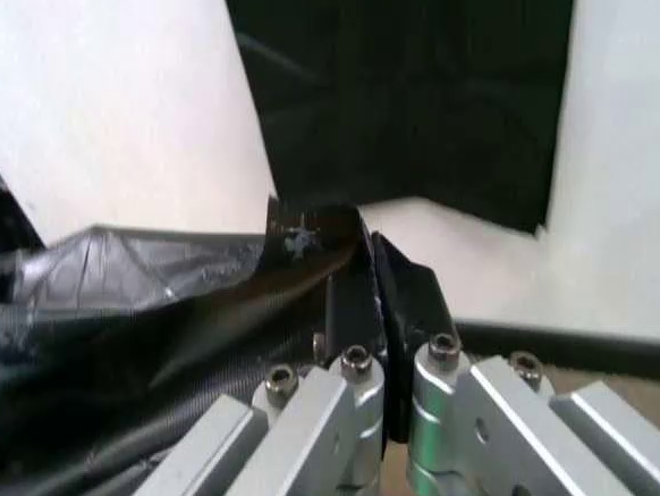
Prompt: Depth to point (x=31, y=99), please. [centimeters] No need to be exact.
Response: about 57 cm

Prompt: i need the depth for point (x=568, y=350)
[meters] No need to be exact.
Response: about 0.48 m

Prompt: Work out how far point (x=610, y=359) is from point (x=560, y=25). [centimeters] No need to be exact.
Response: about 36 cm

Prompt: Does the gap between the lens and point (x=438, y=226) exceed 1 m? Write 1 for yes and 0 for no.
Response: 0

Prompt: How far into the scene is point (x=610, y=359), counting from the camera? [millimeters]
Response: about 471 mm

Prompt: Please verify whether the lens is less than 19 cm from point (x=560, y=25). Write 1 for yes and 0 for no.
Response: 0

